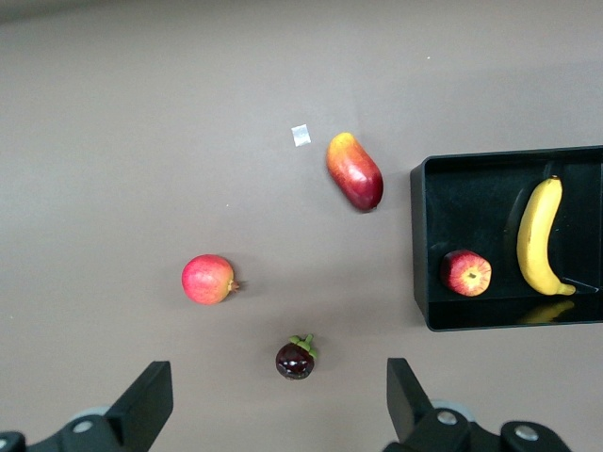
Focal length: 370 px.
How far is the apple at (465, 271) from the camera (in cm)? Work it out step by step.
Physical span ≈ 6.3 cm
Edge pixels: (456, 291), (475, 253)
Span in pixels = √((475 − 456)² + (291 − 253)²) = 42 px
Distance = focal length × physical span / span in pixels = 370 × 6.3 / 42 = 55.5 cm
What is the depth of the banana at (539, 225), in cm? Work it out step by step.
Physical span ≈ 16.9 cm
Edge pixels: (535, 188), (549, 294)
Span in pixels = √((549 − 535)² + (294 − 188)²) = 107 px
Distance = focal length × physical span / span in pixels = 370 × 16.9 / 107 = 58.4 cm
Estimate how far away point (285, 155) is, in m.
0.58
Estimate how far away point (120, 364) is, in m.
0.63
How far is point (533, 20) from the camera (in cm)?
54.7
